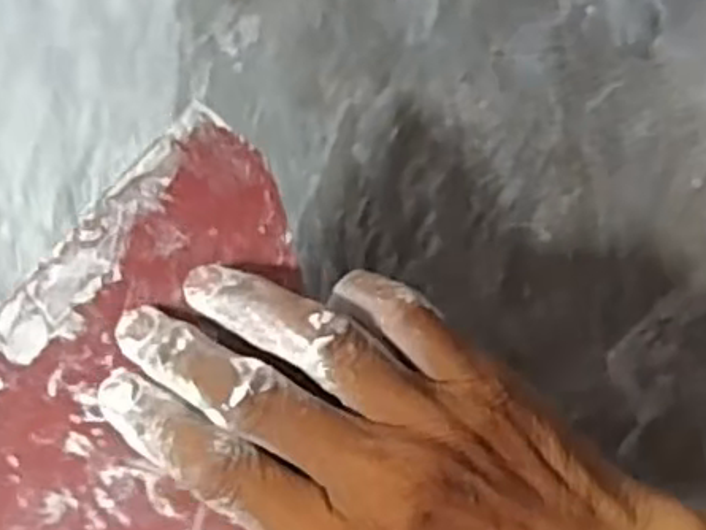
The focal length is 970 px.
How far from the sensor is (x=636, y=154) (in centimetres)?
47.1

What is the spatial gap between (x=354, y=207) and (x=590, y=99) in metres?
0.13

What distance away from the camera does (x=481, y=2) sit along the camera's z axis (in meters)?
0.46

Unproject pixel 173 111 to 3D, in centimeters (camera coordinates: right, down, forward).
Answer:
(-8.6, -7.4, 47.7)

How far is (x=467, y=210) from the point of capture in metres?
0.48

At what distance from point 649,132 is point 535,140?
0.06 meters

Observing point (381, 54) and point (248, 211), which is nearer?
point (248, 211)

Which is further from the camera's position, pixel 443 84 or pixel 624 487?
pixel 443 84

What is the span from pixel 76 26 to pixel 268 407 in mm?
270

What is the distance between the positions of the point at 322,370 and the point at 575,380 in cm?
25.9

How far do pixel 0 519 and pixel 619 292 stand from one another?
0.31 metres

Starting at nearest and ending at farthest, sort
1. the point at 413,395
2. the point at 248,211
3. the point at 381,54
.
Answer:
the point at 413,395, the point at 248,211, the point at 381,54

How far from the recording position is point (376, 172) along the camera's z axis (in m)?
0.48

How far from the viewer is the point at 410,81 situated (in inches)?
18.53

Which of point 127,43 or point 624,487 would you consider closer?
point 624,487

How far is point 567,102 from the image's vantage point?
1.530 ft

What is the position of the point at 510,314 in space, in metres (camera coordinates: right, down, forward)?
(0.082, 0.026, 0.496)

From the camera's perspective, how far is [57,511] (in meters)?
0.30

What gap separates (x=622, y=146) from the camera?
47.0 centimetres

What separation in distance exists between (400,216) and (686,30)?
0.16m

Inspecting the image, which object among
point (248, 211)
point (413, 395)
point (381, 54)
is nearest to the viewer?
point (413, 395)

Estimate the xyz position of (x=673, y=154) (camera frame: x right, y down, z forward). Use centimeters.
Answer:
(15.9, -5.5, 47.0)

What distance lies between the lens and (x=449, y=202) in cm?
48.3
